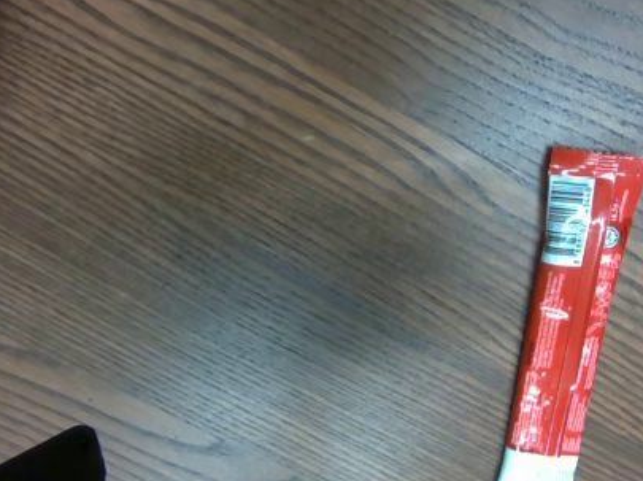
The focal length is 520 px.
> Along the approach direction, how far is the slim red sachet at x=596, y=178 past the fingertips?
The forward distance from the fingertips along the gripper's pointing direction to the slim red sachet at x=596, y=178 is 0.113 m.
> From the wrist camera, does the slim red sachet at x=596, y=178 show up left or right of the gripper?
To grasp the slim red sachet at x=596, y=178, the jaws have to slide right.
